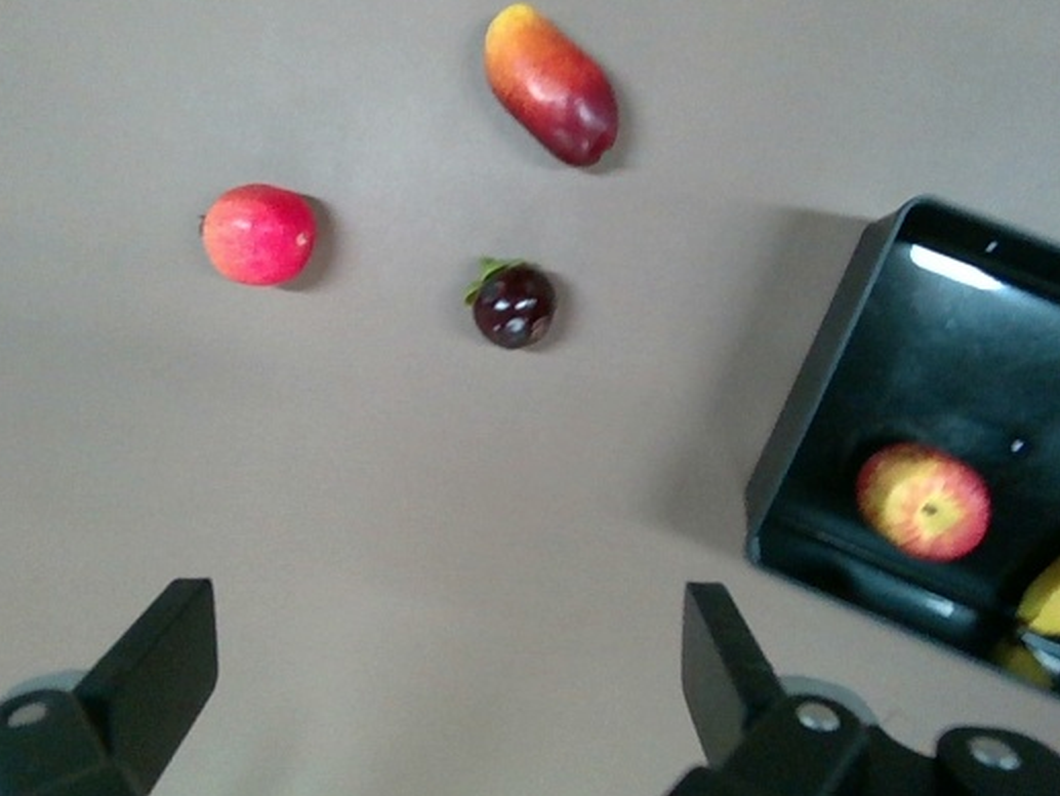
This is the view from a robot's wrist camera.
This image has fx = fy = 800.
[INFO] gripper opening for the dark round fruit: 5.7 cm.
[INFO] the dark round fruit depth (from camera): 54.5 cm.
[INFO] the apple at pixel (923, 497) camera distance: 49.4 cm.
